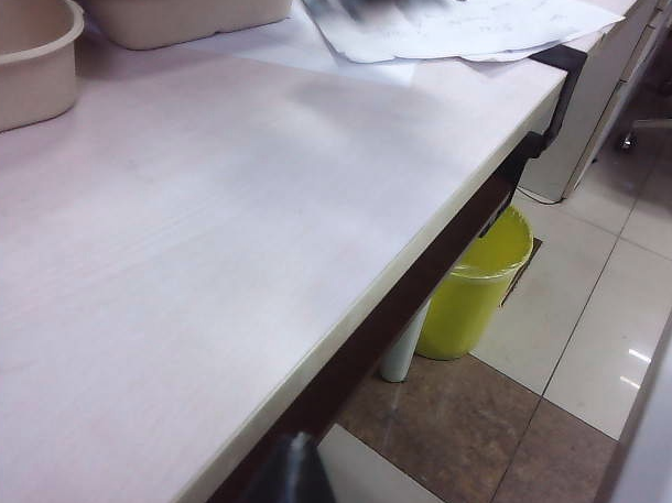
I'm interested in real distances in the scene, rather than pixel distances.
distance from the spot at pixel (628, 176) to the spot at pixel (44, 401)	173cm
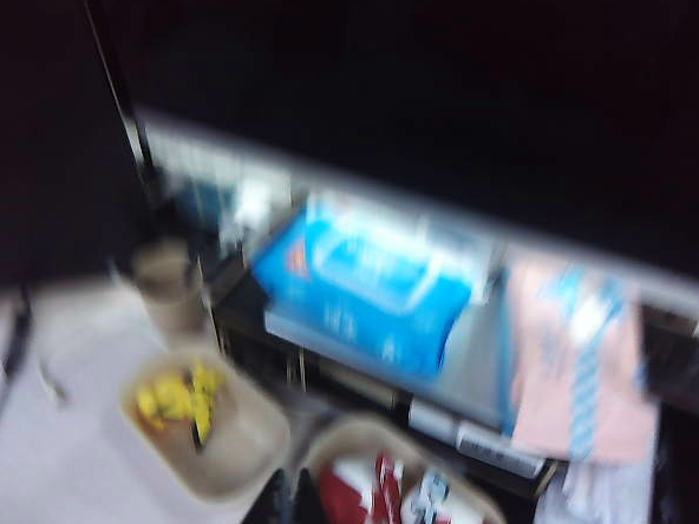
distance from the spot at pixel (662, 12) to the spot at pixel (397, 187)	21cm
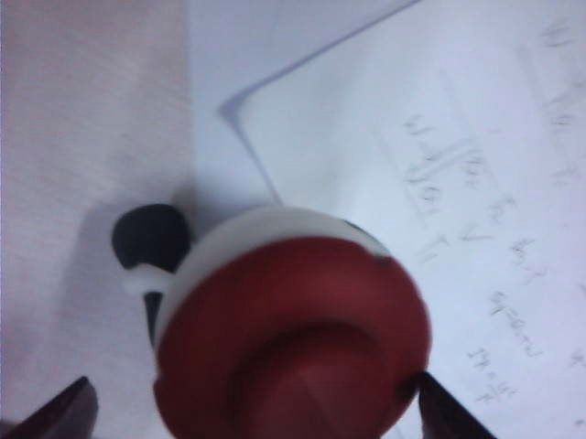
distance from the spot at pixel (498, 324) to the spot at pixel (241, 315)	14cm
